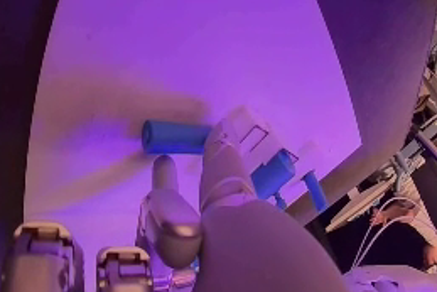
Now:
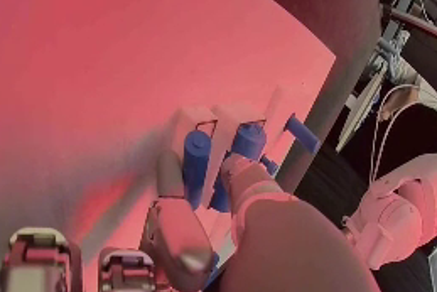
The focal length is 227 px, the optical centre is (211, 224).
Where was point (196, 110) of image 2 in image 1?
[256, 115]
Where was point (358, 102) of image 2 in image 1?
[359, 197]
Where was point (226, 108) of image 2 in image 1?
[275, 130]
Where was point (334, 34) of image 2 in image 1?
[368, 124]
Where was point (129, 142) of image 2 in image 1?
[199, 103]
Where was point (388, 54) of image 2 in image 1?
[400, 170]
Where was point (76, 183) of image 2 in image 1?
[146, 105]
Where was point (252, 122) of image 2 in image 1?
[289, 153]
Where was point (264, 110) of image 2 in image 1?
[294, 152]
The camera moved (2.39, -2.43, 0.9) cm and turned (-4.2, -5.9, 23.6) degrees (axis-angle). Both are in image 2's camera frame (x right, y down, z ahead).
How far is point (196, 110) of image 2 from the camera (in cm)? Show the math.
Match in image 1: (256, 115)
Lens distortion: too large to triangulate
Depth by eye ≈ 12.5 cm
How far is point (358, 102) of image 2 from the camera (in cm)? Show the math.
Match in image 1: (359, 197)
Lens distortion: too large to triangulate
Depth by eye ≈ 128.0 cm
